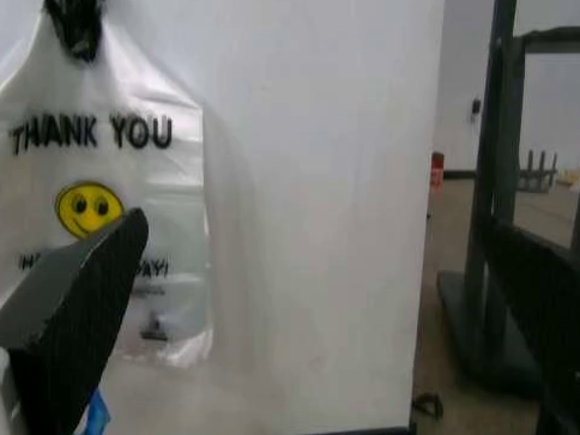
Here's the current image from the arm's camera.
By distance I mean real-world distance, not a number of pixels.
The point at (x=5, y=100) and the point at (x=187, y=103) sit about 213mm from each other.
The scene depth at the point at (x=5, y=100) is 440mm.
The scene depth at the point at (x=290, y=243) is 600mm.
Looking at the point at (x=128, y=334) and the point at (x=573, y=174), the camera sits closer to the point at (x=128, y=334).
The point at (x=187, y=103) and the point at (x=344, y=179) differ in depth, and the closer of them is the point at (x=187, y=103).
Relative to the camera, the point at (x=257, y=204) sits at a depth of 580mm.
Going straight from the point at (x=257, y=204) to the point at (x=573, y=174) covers 2739mm.
